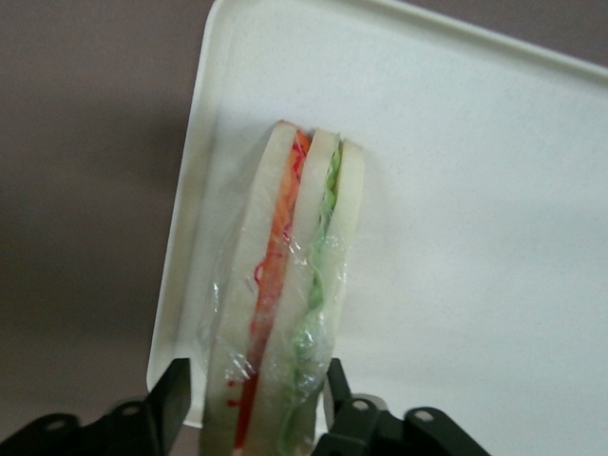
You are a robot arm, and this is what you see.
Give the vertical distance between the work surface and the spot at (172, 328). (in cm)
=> It's 0cm up.
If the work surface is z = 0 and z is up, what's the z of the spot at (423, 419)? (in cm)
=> Its height is 12cm.
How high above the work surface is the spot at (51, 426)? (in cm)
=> Its height is 13cm.
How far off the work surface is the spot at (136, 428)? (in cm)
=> Its height is 13cm.
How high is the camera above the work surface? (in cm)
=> The camera is at 20cm.
